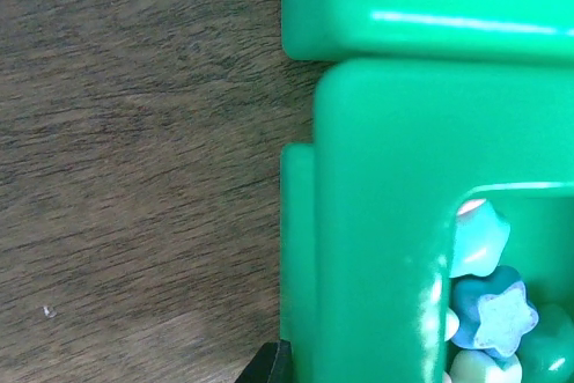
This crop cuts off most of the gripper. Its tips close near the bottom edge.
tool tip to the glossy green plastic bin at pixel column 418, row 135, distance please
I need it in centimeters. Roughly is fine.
It measures 6 cm.
